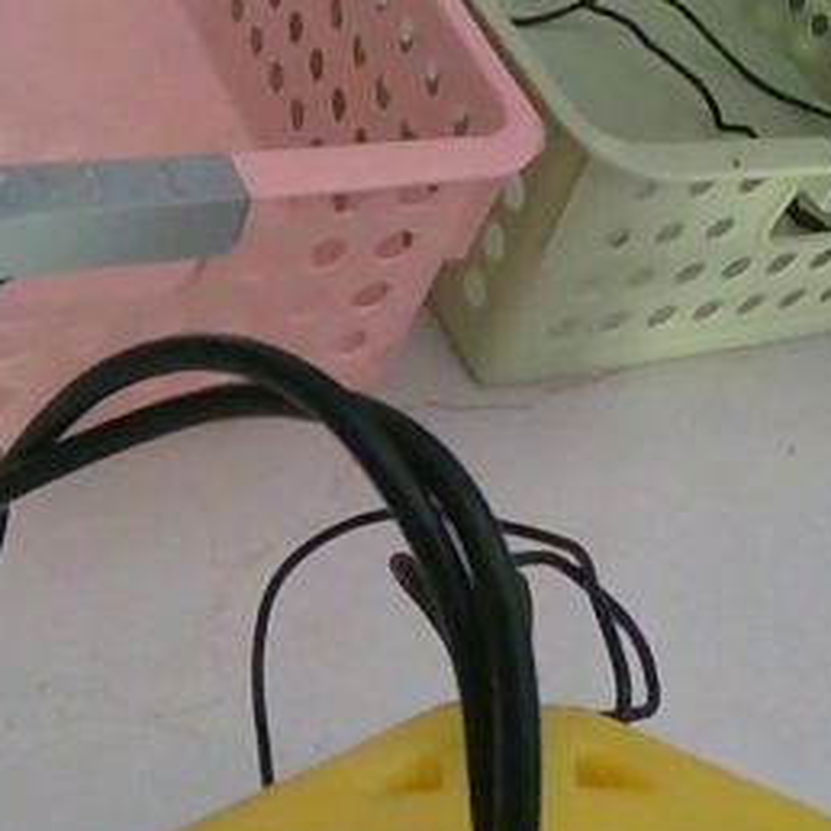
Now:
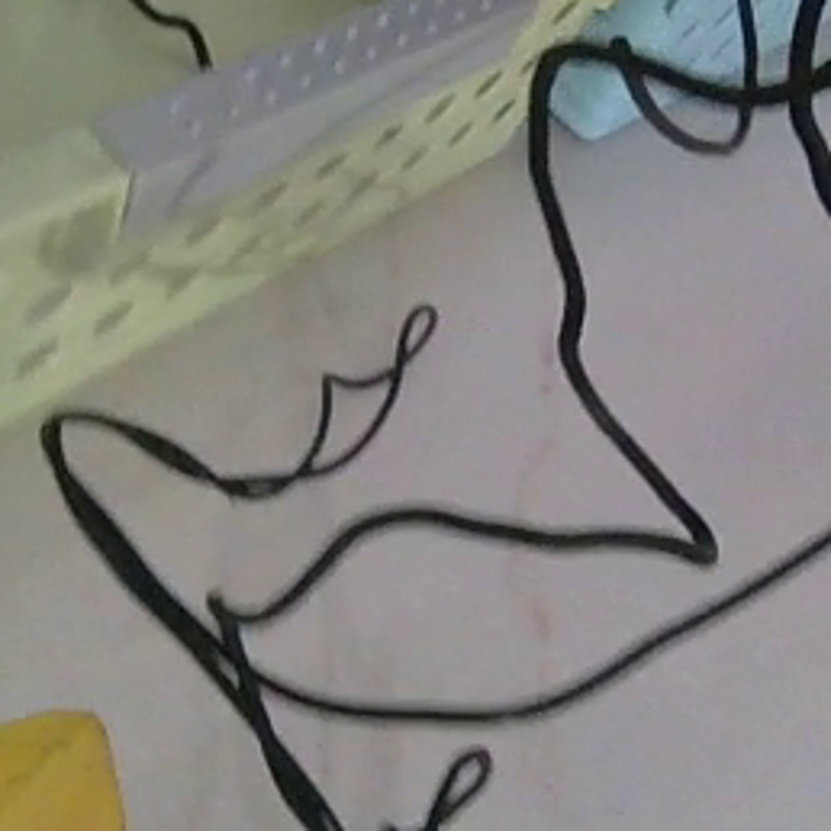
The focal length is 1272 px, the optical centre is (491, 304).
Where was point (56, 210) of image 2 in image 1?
[812, 171]
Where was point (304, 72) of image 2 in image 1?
out of view
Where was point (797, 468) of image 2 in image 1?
out of view
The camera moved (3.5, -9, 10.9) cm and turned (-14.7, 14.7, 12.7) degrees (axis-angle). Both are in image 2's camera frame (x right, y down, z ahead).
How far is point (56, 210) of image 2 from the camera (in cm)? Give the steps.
In image 1: (812, 171)
Lens distortion: small
Without the rotation = (812, 171) rotated by (14.7, -14.7, -12.7) degrees = (414, -201)
Shift in y = -201 - 210 = -411 px
Pixels from centre = -201 - 304 = -505 px
Depth = (focal length * move down - pixels from centre * move ahead) / shift = (1272 * (-9) - (-505) * 10.9) / (-411) = (-11448 - (-5504.5)) / (-411) = -5943.5 / (-411) = 14.5 cm
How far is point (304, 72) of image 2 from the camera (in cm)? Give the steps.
In image 1: out of view, so can't triangulate
Estimated depth: about 17.2 cm
